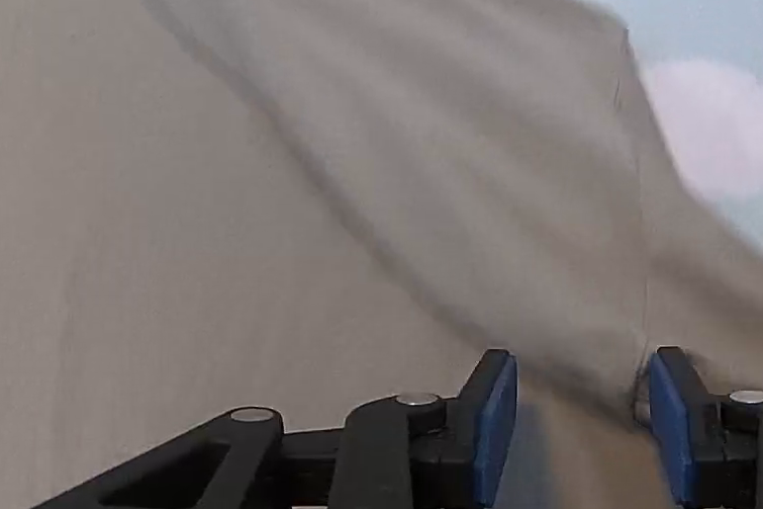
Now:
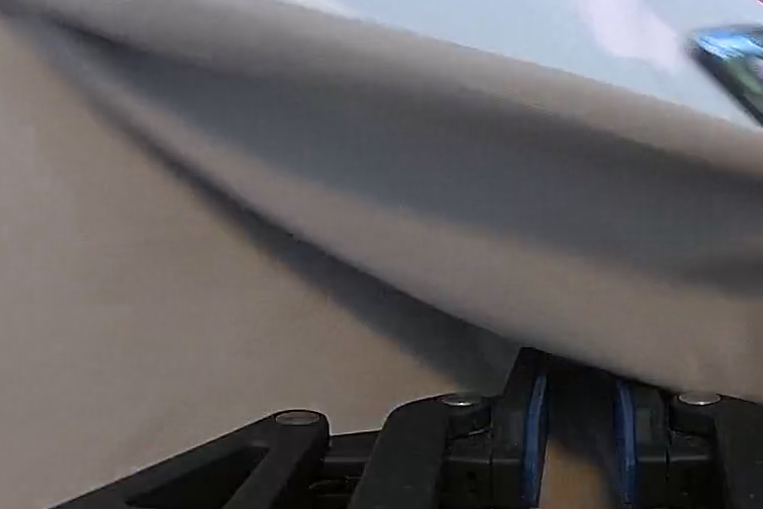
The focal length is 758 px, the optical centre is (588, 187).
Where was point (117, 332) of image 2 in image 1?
[331, 148]
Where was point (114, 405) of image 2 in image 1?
[331, 190]
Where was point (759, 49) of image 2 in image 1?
out of view
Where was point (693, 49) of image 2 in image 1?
out of view
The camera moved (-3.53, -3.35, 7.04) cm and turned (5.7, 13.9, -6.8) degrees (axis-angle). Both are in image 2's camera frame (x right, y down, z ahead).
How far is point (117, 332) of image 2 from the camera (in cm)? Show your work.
Same point in image 1: (331, 148)
Lens distortion: too large to triangulate
Estimated depth ≈ 13.4 cm
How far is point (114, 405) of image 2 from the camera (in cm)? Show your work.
Same point in image 1: (331, 190)
Lens distortion: too large to triangulate
Estimated depth ≈ 12.3 cm
